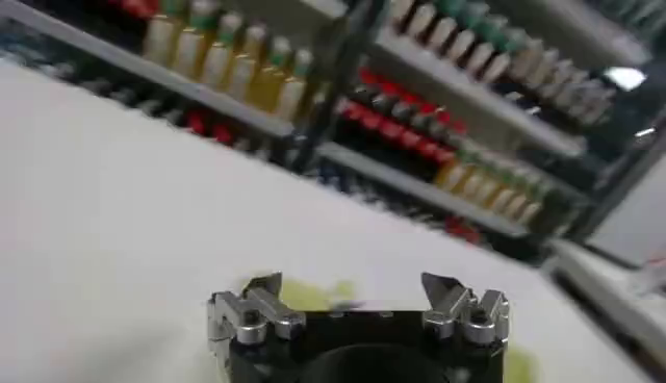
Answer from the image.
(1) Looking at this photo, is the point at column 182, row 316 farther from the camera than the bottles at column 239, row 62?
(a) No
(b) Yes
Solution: a
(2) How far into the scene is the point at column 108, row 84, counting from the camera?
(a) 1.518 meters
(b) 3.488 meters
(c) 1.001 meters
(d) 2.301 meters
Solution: c
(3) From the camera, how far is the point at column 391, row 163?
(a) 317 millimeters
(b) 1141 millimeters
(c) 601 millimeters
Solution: b
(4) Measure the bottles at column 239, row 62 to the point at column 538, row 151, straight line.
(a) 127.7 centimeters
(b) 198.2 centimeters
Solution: a
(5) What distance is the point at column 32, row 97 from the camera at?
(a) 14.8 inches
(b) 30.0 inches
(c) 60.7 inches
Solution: a
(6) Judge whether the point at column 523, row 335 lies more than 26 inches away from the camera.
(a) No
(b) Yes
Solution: a
